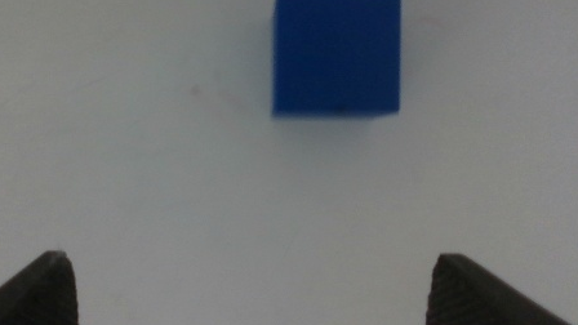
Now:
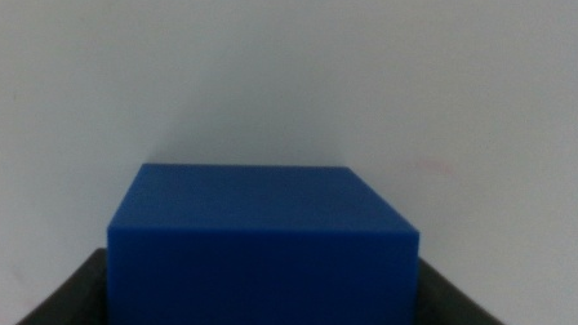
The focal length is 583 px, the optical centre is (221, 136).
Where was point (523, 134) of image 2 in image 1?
[485, 21]
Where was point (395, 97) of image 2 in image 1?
[412, 1]
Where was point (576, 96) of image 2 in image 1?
[513, 0]
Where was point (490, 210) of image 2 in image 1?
[469, 64]
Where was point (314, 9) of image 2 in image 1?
out of view
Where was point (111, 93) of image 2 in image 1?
[259, 0]
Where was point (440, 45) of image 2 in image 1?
out of view
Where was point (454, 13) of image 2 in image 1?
out of view
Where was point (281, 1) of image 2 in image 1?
out of view
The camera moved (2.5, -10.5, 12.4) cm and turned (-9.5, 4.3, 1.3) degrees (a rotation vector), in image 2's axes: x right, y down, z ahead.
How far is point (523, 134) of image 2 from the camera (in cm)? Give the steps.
Same point in image 1: (485, 21)
Lens distortion: small
Without the rotation = (485, 21) rotated by (9.5, -4.3, -1.3) degrees = (441, -84)
Parallax in y = -84 - 134 = -218 px
Pixels from centre = -84 - 136 = -220 px
Depth = (focal length × move down - pixels from centre × move ahead) / parallax = (583 × (-10.5) - (-220) × 12.4) / (-218) = (-6121.5 - (-2728)) / (-218) = -3393.5 / (-218) = 15.6 cm
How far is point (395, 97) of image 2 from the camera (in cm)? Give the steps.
Same point in image 1: (412, 1)
Lens distortion: small
Without the rotation = (412, 1) rotated by (9.5, -4.3, -1.3) degrees = (369, -106)
Parallax in y = -106 - 97 = -203 px
Pixels from centre = -106 - 136 = -242 px
Depth = (focal length × move down - pixels from centre × move ahead) / parallax = (583 × (-10.5) - (-242) × 12.4) / (-203) = (-6121.5 - (-3000.8)) / (-203) = -3120.7 / (-203) = 15.4 cm
